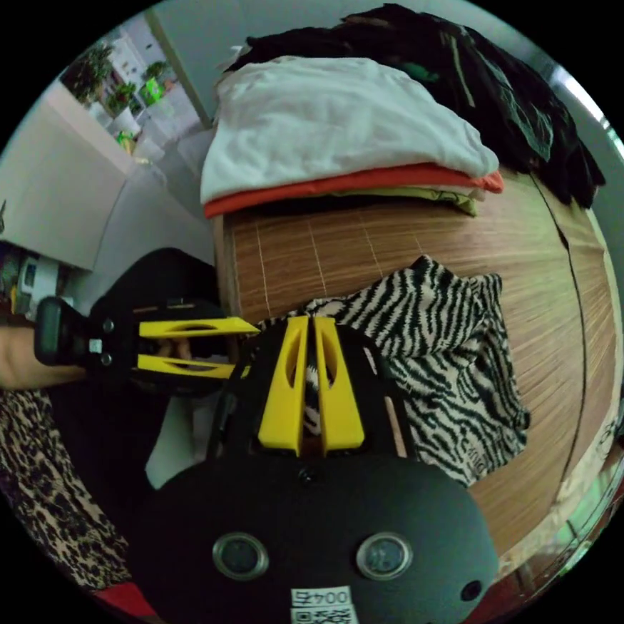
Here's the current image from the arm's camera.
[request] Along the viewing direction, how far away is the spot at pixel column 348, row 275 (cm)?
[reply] Approximately 25.6 centimetres.
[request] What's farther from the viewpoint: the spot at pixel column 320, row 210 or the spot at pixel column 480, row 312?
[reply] Probably the spot at pixel column 320, row 210.
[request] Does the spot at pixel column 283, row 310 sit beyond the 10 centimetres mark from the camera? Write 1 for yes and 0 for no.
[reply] 1
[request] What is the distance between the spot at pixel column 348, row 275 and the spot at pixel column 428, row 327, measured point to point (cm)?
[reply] 11.9 centimetres
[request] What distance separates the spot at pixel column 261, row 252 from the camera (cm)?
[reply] About 26.9 centimetres.
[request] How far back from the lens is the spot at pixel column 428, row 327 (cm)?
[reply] 20.5 centimetres from the camera.
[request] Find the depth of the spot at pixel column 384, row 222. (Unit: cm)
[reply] Roughly 26.9 centimetres.
